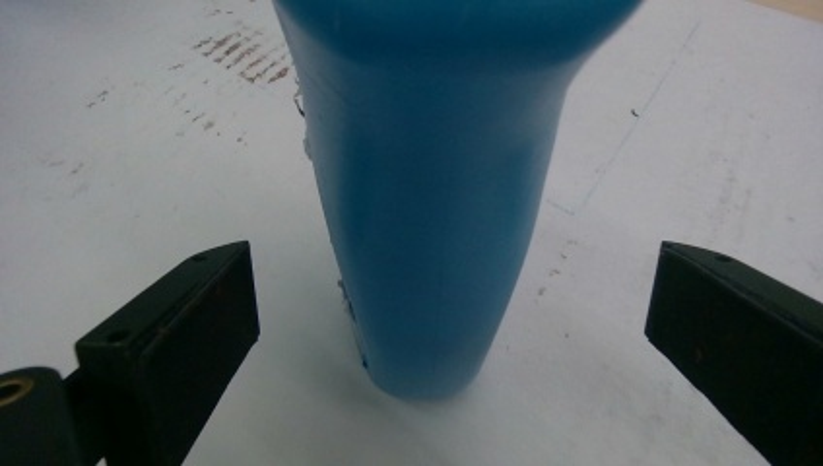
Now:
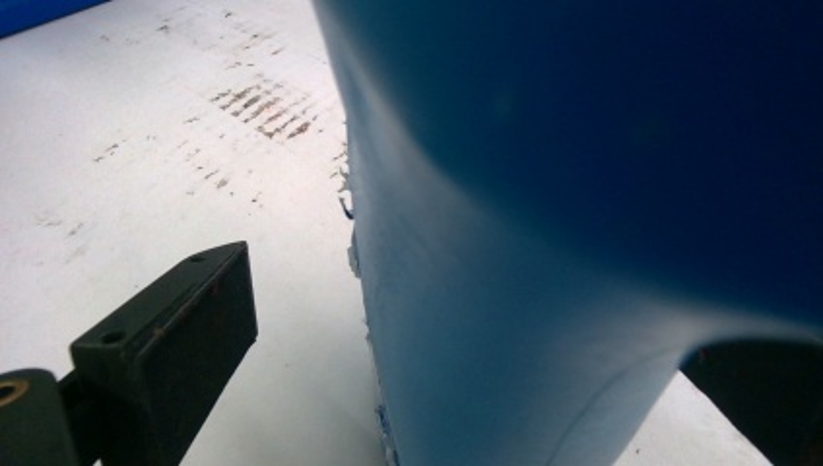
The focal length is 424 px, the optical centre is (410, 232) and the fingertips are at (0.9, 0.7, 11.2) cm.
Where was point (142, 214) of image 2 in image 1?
[137, 154]
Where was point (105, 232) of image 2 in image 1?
[104, 170]
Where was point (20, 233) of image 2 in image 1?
[26, 173]
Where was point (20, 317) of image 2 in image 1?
[36, 243]
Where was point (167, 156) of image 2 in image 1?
[156, 101]
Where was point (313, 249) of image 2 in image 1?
[294, 181]
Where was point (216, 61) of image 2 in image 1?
[196, 8]
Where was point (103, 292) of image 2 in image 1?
[109, 221]
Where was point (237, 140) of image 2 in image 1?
[221, 85]
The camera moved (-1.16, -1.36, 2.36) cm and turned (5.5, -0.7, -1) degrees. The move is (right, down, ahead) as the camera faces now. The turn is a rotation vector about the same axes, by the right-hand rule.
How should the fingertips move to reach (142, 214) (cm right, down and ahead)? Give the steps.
Same point in image 1: (137, 154)
Lens distortion: small
Without the rotation = (137, 154) rotated by (-5.5, 0.7, 1) degrees = (149, 191)
Parallax in y = 191 - 214 = -23 px
Pixels from centre = 191 - 232 = -41 px
Depth = (focal length * move down - pixels from centre * move ahead) / parallax = (424 * (-1.36) - (-41) * 2.36) / (-23) = (-576.64 - (-96.76)) / (-23) = -479.88 / (-23) = 20.9 cm
Right of the camera: about -13.4 cm
Down from the camera: about -0.9 cm
Offset = (right, down, depth) - fingertips = (-13.4, -0.9, 20.9) - (0.9, 0.7, 11.2) = (-14.3, -1.6, 9.7) cm
Between the fingers? no
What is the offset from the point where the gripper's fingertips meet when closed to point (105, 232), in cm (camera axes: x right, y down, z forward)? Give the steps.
Same point in image 1: (104, 170)
Lens distortion: small
Without the rotation = (104, 170) rotated by (-5.5, 0.7, 1) degrees = (116, 206)
Parallax in y = 206 - 232 = -26 px
Pixels from centre = 206 - 232 = -26 px
Depth = (focal length * move down - pixels from centre * move ahead) / parallax = (424 * (-1.36) - (-26) * 2.36) / (-26) = (-576.64 - (-61.36)) / (-26) = -515.28 / (-26) = 19.8 cm
Right of the camera: about -14.4 cm
Down from the camera: about 0.0 cm
Offset = (right, down, depth) - fingertips = (-14.4, 0.0, 19.8) - (0.9, 0.7, 11.2) = (-15.3, -0.7, 8.6) cm
Between the fingers? no
